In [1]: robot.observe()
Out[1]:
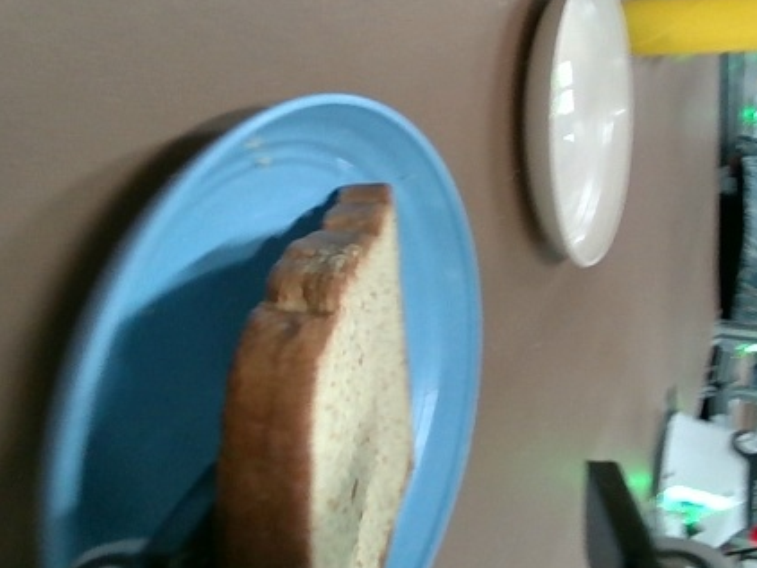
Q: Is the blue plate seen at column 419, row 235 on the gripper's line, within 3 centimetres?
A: no
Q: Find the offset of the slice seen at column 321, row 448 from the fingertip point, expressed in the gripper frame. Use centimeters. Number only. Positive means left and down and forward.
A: 2, -2, -3
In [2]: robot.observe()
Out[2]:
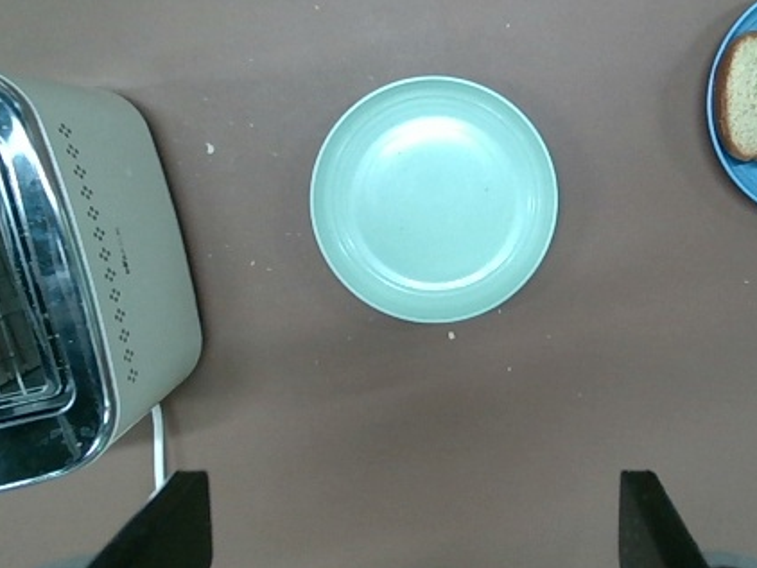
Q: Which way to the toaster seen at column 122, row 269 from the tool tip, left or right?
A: left
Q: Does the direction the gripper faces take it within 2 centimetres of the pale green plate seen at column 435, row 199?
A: no
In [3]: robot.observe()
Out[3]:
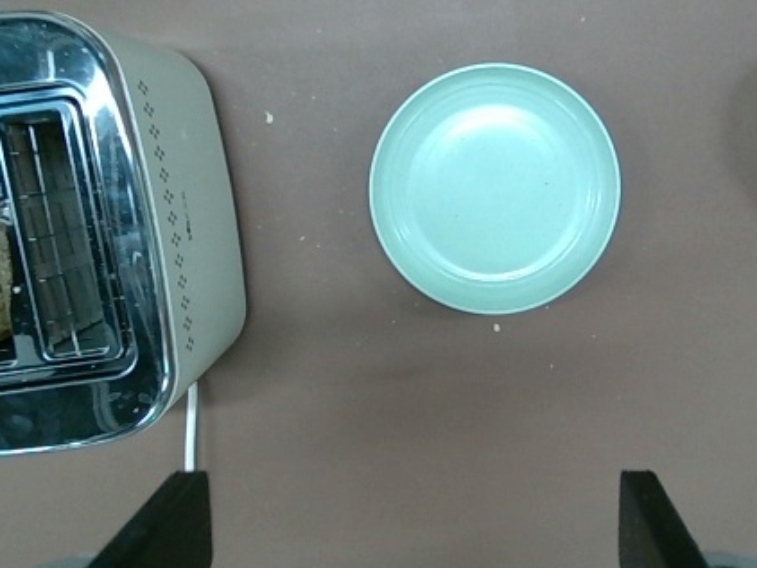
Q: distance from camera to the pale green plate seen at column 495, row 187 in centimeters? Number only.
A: 57
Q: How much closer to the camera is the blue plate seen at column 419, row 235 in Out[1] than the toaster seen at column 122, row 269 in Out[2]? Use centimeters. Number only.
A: 17
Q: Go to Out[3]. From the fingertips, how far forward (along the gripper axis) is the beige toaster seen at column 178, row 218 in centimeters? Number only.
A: 27
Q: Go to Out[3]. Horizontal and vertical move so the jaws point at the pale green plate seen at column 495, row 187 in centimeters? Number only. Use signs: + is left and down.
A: -4, -6
